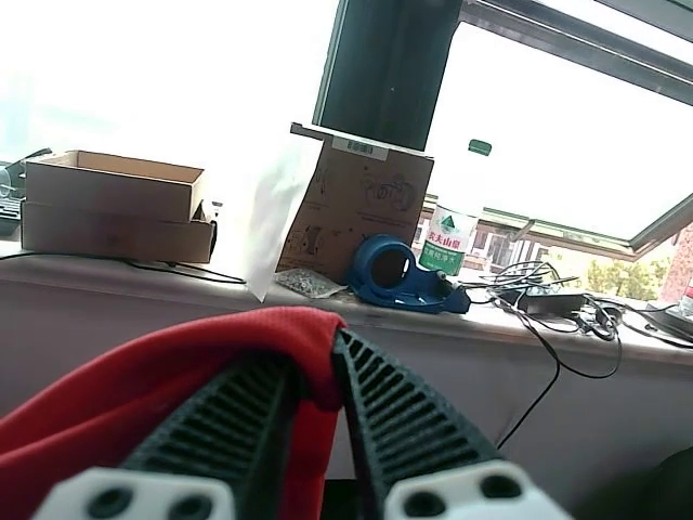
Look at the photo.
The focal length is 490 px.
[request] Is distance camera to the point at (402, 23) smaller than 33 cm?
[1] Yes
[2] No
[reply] 2
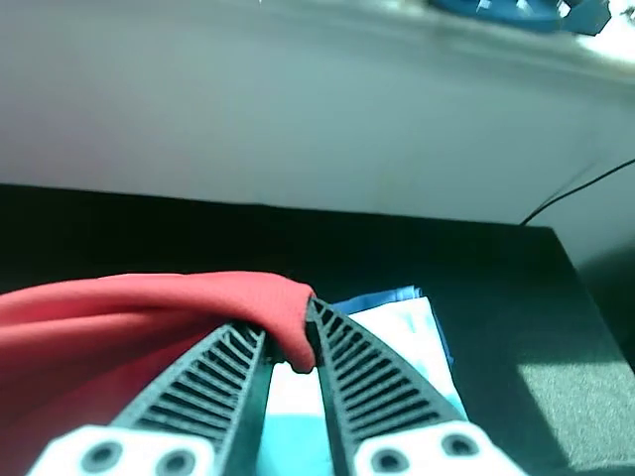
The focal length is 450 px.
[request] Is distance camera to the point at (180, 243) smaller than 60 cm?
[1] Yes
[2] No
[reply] 1
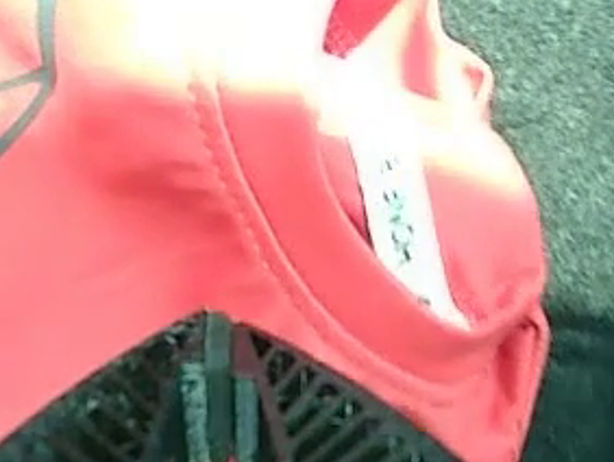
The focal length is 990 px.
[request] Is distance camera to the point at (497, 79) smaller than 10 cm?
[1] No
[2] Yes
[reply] 1
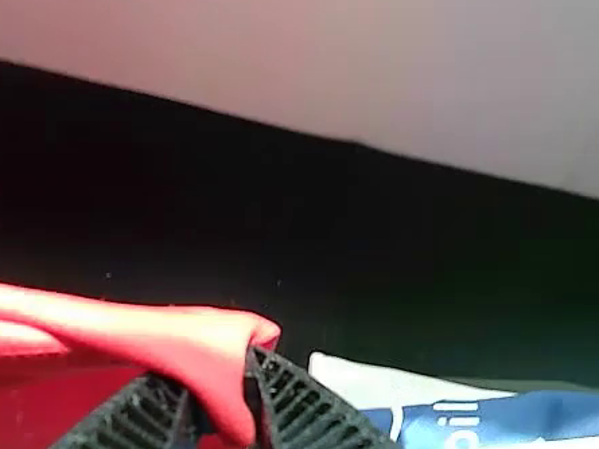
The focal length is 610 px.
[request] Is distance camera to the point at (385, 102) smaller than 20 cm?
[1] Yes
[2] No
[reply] 2
